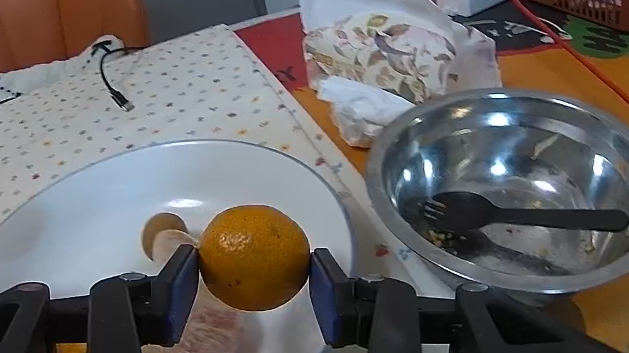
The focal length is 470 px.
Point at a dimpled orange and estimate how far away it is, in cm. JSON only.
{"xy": [254, 258], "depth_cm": 12.1}
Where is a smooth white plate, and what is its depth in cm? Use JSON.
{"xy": [117, 189], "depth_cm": 28.0}
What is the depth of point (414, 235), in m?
0.170
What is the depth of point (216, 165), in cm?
27.0
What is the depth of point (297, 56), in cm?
47.9
